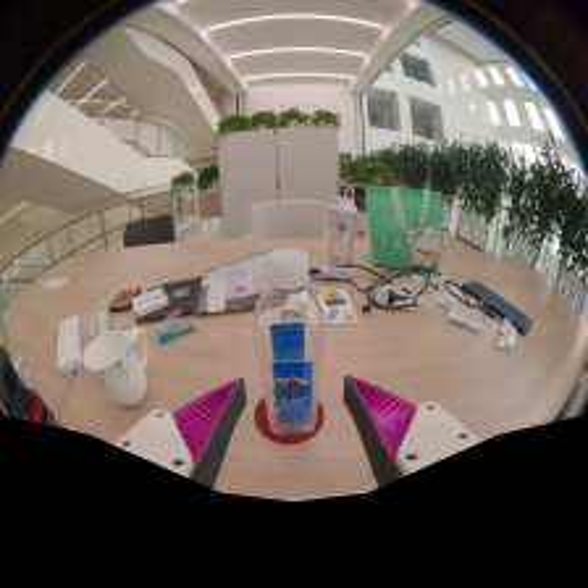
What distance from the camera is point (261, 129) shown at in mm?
2364

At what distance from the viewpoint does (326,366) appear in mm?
351

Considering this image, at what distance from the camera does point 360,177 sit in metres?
2.720

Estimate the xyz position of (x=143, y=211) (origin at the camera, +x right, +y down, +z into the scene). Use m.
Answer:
(-3.127, -1.671, 3.710)

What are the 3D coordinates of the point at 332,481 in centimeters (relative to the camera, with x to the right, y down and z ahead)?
(4.0, 20.7, 18.2)

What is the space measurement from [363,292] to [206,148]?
6.854m

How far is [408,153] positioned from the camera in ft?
10.971

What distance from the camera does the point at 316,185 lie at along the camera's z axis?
107.74 inches

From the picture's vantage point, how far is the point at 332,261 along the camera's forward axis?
700mm

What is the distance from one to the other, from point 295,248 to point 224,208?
7.849 ft

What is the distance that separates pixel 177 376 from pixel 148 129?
551.0 centimetres

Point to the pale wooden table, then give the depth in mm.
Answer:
(395, 355), 362 mm

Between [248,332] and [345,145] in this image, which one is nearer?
[248,332]

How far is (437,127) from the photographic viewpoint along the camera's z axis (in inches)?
143.03

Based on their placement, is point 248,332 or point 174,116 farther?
point 174,116

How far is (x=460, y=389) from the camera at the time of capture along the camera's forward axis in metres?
0.269

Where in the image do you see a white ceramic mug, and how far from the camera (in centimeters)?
(116,366), 21.0 centimeters

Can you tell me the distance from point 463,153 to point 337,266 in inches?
124.23

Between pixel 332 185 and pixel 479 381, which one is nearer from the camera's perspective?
pixel 479 381

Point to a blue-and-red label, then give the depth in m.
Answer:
[290,368], 0.164 m
